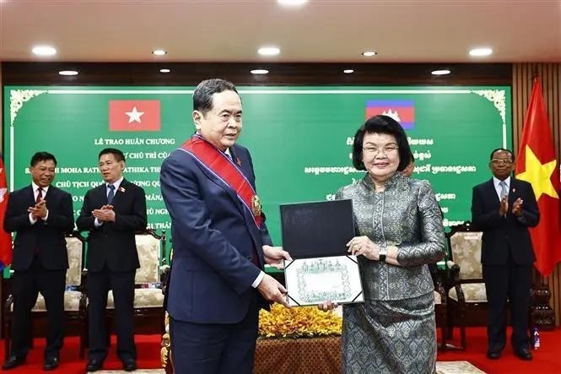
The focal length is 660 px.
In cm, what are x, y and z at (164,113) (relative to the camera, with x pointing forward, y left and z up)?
(666, 116, 74)

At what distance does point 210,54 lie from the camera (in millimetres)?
6352

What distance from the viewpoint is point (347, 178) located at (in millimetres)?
6797

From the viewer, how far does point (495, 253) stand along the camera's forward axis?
519cm

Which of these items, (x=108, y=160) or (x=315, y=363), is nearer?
(x=315, y=363)

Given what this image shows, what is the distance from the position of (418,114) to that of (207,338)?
5.20m

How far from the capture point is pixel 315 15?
5000mm

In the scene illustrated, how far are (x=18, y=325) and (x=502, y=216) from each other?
3.80m

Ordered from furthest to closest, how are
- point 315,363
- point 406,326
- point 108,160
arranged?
point 108,160, point 315,363, point 406,326

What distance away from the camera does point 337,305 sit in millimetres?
2172

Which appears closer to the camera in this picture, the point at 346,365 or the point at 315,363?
the point at 346,365

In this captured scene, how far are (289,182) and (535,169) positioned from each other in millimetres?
2421

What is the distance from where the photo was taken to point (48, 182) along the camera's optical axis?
5.12 metres

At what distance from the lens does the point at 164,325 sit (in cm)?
440

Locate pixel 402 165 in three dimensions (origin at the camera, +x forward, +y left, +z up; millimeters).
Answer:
(2395, -441, 76)

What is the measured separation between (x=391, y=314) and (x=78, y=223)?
3.35 meters

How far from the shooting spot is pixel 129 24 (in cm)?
520

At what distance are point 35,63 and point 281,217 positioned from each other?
203 inches

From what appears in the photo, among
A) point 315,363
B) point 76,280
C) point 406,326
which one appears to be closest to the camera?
point 406,326

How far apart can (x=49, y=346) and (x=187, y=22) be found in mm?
2711

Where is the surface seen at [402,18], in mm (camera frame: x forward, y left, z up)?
(5121, -942, 1293)

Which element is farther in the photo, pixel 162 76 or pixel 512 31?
pixel 162 76

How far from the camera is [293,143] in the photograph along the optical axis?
678 cm
